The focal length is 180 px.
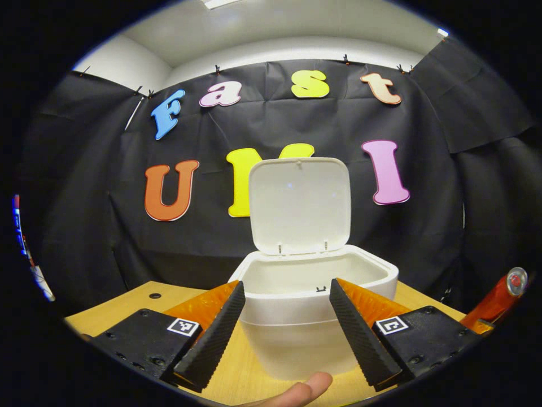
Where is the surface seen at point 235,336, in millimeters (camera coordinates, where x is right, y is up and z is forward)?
(-103, -375, 330)

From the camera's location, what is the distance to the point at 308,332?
137mm

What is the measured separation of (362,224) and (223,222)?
515 millimetres

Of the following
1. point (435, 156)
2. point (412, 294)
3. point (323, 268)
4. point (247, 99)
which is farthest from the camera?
point (247, 99)

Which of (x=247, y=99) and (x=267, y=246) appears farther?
(x=247, y=99)

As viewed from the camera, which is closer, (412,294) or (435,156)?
(412,294)

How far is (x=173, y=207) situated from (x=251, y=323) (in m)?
0.642

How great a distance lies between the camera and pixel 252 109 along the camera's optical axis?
699 mm

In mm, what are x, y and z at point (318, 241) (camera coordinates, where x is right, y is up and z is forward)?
(84, -78, 307)

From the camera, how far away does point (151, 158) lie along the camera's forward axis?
687 millimetres

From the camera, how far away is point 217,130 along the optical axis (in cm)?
69.9

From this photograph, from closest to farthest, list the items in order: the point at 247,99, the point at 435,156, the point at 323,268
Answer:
1. the point at 323,268
2. the point at 435,156
3. the point at 247,99

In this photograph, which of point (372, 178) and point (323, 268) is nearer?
point (323, 268)

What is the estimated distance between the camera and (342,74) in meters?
0.677

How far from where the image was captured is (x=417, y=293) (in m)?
0.372

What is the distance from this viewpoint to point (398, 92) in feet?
1.909

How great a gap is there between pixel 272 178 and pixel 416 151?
0.678 m

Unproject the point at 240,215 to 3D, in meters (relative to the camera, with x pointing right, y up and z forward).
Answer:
(-0.111, -0.049, 0.639)

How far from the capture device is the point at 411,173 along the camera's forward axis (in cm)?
55.4

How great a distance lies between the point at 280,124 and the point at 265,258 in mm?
608

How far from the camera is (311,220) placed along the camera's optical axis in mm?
308

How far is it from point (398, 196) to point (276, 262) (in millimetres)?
557

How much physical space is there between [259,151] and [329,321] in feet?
2.120
